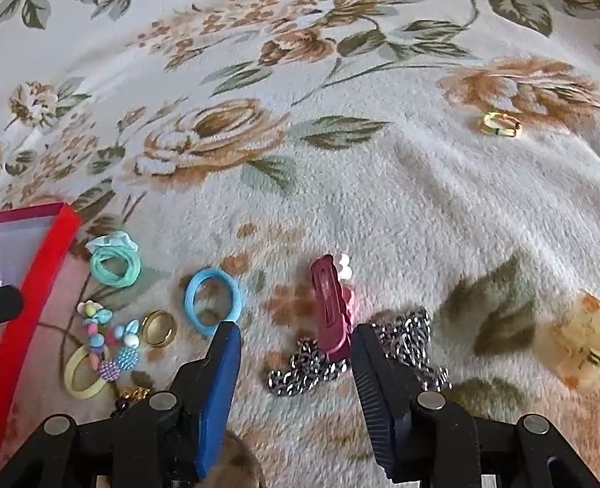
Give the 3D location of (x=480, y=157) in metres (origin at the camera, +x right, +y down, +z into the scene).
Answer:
(0.114, -0.054, 0.207)

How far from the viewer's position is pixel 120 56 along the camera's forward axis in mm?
438

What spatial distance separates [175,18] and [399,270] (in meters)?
0.46

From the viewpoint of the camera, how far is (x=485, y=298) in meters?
0.16

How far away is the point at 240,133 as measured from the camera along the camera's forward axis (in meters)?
0.29

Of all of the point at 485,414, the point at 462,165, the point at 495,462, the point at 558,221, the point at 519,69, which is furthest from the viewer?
the point at 519,69

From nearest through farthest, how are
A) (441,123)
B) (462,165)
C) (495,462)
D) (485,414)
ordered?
(495,462), (485,414), (462,165), (441,123)

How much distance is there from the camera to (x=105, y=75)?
1.470ft

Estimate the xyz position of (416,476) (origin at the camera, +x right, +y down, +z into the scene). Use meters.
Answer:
(0.026, 0.052, 0.067)

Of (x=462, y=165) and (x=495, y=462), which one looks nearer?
(x=495, y=462)

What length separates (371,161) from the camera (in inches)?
9.00

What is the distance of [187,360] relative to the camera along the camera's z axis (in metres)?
0.18

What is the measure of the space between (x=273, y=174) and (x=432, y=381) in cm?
16.6

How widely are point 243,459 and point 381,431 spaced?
9.4 cm

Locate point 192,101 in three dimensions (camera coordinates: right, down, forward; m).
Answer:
(-0.110, -0.146, 0.345)

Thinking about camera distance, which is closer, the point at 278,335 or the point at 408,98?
the point at 278,335

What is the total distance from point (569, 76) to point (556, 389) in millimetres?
283

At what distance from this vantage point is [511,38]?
29.4cm

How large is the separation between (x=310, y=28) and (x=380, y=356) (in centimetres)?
40.0

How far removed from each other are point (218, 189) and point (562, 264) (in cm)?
22.2

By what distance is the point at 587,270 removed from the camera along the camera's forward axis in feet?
0.47

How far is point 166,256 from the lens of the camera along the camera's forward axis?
0.23 meters

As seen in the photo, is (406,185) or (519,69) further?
(519,69)
